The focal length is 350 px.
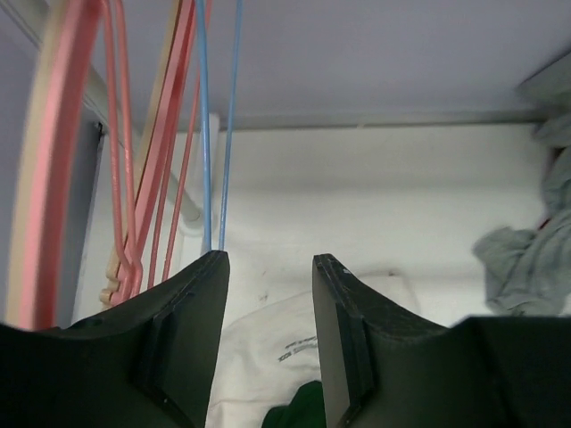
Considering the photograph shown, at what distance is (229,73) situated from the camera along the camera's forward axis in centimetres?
52.6

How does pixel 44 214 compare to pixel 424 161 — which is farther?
pixel 424 161

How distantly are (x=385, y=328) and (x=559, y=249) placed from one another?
1.859ft

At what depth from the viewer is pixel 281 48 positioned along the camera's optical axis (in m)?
0.48

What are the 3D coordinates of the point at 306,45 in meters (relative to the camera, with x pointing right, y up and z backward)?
(0.034, 0.239, -0.474)

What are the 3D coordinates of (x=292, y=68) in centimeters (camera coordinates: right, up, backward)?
(1.5, 22.5, -51.7)

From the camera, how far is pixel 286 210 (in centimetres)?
57.1

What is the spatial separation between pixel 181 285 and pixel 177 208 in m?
0.37

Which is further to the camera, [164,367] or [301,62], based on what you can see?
[301,62]

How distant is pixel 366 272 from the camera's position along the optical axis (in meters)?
0.54

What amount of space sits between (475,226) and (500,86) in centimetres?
23.4

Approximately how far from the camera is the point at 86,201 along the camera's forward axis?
600 millimetres

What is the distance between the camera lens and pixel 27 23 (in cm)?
17.2

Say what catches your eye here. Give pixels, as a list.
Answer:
- light-blue hanger [205,134]

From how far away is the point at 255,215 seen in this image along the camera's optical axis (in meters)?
0.57

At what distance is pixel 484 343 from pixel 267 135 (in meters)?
0.60

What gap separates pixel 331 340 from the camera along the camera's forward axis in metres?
0.10
